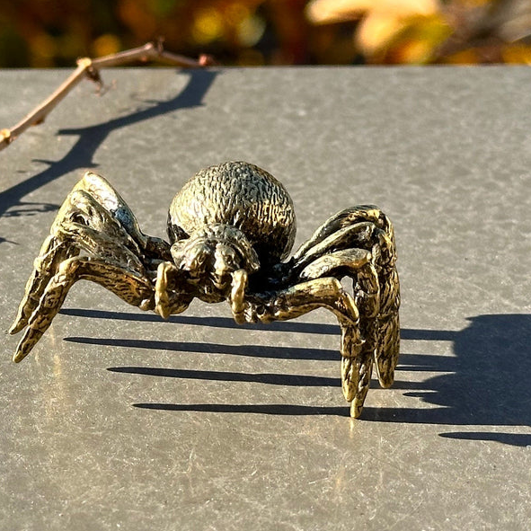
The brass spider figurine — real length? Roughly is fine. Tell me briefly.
Measured end to end, the brass spider figurine is approximately 38 mm.
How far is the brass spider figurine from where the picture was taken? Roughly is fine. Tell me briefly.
Measured from the camera, the brass spider figurine is 191 mm away.
